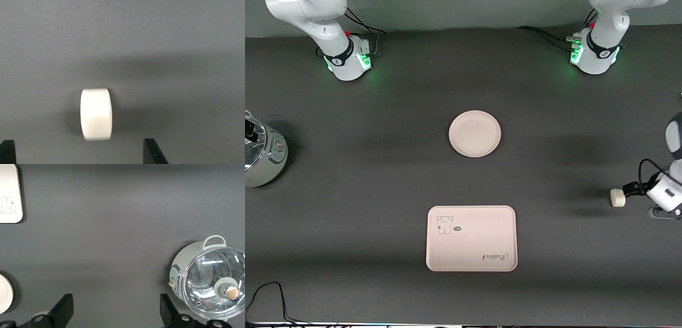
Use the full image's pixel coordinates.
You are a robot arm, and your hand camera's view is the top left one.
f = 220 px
Input: Which way must you shift to be aligned with the bun at [96, 114]: left or right?
1. right 2. left
Output: 1
Input: Approach-axis distance from fingertips to the bun at [96, 114], please.
1. 2.2 in 2. 3.5 in
Output: 2
